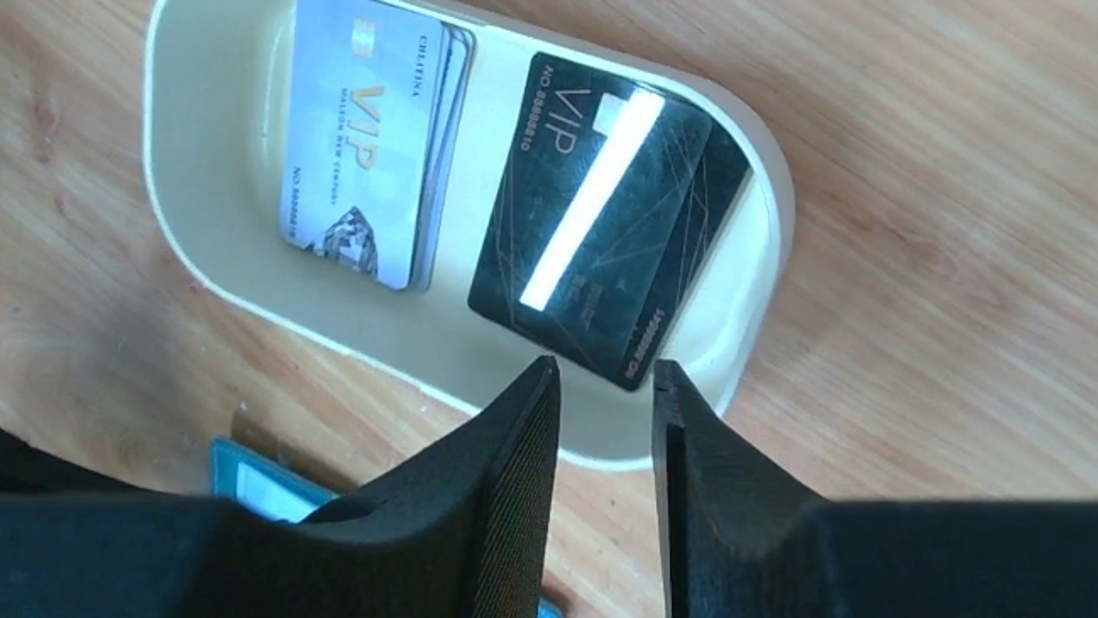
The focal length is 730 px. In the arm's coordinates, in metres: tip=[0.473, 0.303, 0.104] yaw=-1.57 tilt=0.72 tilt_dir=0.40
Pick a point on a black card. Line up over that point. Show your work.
Black card: pixel (625, 171)
Where the gripper would land: (693, 299)
Error right in the picture ≈ -0.018 m
Error up in the picture ≈ 0.037 m
Picture right, in the arm's axes = (cos(yaw), sin(yaw)) = (cos(-1.57), sin(-1.57)) = (0.001, -1.000)
Picture up, in the arm's axes = (-sin(yaw), cos(yaw)) = (1.000, 0.001)
Move = error right × picture right + error up × picture up = -0.018 × (0.001, -1.000) + 0.037 × (1.000, 0.001) = (0.037, 0.018) m
Target = tip + move = (0.473, 0.303) + (0.037, 0.018) = (0.510, 0.321) m
Distance to move = √(0.037² + 0.018²) = 0.041 m
Lined up already (within 0.02 m)? 0.041 ≥ 0.02, so no
